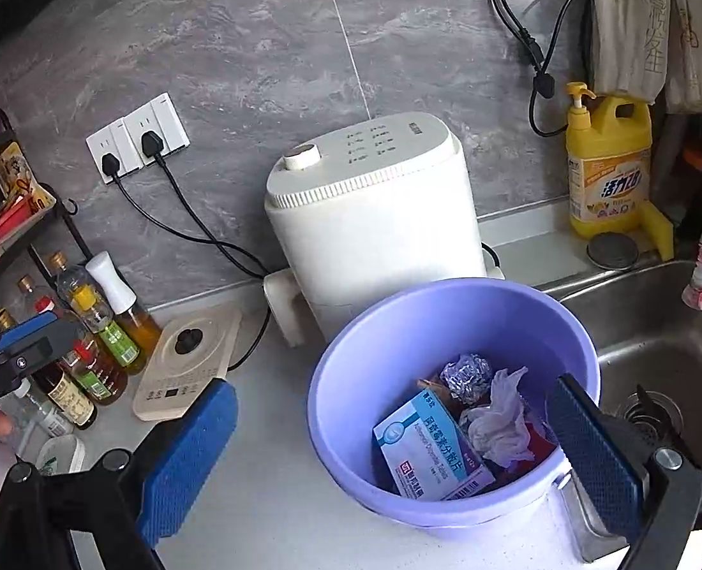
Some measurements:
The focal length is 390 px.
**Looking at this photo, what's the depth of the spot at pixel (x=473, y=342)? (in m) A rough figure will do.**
The spot at pixel (x=473, y=342) sits about 0.34 meters away.

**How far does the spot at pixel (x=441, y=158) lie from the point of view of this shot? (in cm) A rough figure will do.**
I'd estimate 32 centimeters.

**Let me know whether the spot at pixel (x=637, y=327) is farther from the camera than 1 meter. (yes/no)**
No

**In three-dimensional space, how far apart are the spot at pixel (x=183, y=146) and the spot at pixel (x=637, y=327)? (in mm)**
Around 751 millimeters, point to point.

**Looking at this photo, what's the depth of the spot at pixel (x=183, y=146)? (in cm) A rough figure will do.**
The spot at pixel (x=183, y=146) sits about 51 centimeters away.

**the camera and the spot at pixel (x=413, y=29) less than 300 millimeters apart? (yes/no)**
No

